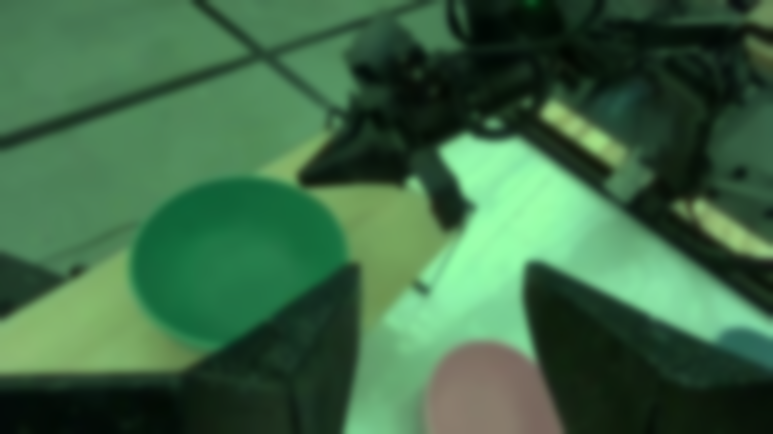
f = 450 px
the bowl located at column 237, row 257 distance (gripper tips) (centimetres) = 28.5
